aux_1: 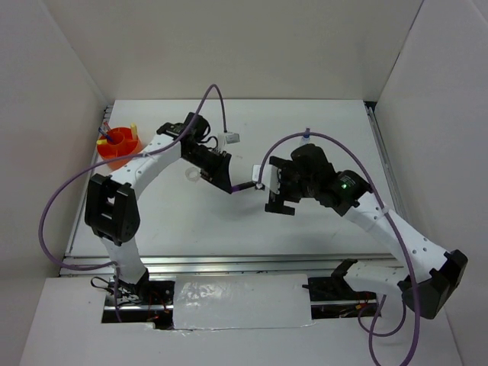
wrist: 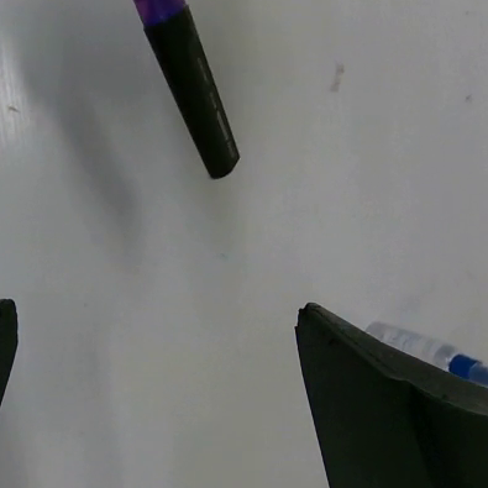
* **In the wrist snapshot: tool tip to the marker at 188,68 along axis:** 10 centimeters
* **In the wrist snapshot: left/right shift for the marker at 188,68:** 1 centimeter to the right
